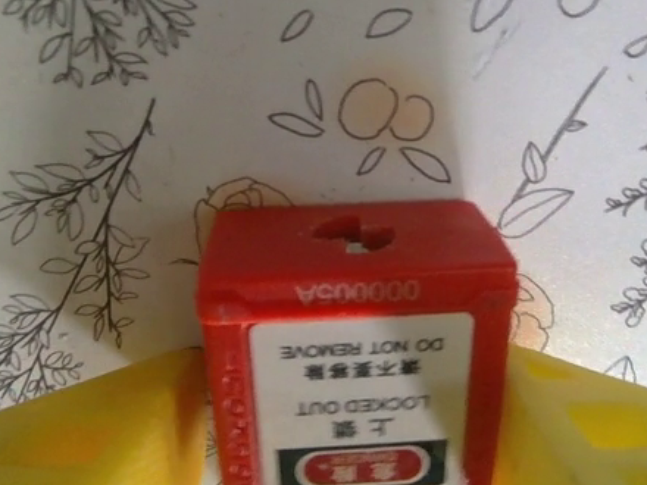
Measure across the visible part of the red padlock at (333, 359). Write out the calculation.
True size ≈ 3.9 cm
Opposite edges: (206, 359), (505, 359)
Size in pixels = 505 - 206 = 299 px
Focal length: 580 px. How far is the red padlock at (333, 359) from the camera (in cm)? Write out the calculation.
Distance from the camera = focal length × true size / size in pixels = 580 × 3.9 / 299 = 7.6 cm
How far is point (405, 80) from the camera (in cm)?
7.9
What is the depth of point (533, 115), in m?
0.082
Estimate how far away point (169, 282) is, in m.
0.087
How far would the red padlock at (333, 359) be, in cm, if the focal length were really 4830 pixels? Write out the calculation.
Distance from the camera = focal length × true size / size in pixels = 4830 × 3.9 / 299 = 63.0 cm
